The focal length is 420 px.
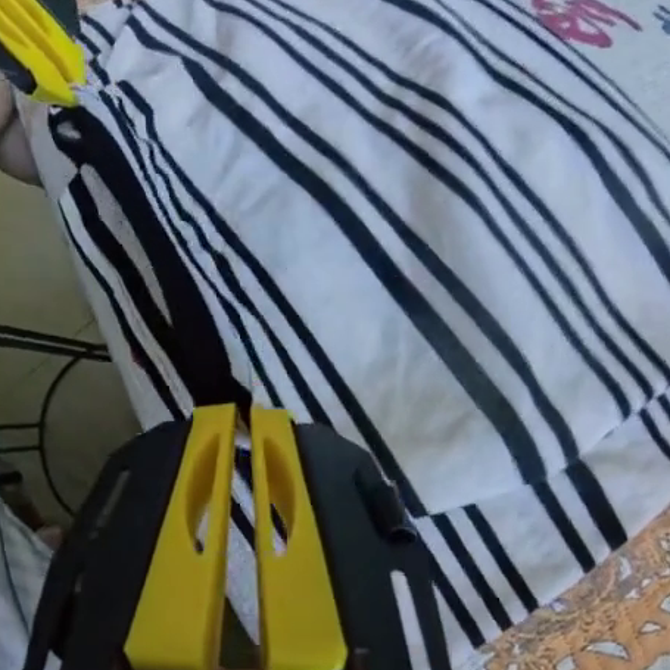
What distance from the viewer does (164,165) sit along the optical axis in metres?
0.22

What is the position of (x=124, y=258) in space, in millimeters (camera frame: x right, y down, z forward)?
(-116, -48, 215)

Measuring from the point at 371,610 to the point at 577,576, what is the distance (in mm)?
158

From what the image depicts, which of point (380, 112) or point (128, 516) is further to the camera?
point (380, 112)

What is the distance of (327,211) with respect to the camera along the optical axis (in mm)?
205

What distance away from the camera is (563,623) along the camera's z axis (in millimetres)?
156

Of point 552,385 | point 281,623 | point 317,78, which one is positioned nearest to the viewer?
point 281,623

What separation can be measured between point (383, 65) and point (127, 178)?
0.16 meters

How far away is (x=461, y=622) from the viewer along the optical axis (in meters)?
0.16

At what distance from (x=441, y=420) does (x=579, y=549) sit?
90 millimetres

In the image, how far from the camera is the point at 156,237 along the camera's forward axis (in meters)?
0.21

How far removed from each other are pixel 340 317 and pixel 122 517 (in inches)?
5.47

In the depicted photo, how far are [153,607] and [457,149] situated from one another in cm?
22.7

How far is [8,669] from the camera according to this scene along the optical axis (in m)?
0.11

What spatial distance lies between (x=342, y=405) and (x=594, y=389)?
11.7cm

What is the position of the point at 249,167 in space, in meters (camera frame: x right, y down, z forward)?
(-0.042, -0.092, 0.216)

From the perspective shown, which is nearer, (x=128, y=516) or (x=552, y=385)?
(x=128, y=516)

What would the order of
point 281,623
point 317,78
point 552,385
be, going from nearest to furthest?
point 281,623 < point 552,385 < point 317,78

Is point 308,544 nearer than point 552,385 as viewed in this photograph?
Yes

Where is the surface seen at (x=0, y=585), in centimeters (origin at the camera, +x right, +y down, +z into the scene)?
(-17.8, 13.0, 14.6)

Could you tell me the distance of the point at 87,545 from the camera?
0.201ft

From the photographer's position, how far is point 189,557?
0.211 ft

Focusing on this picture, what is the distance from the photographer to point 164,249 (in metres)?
0.21
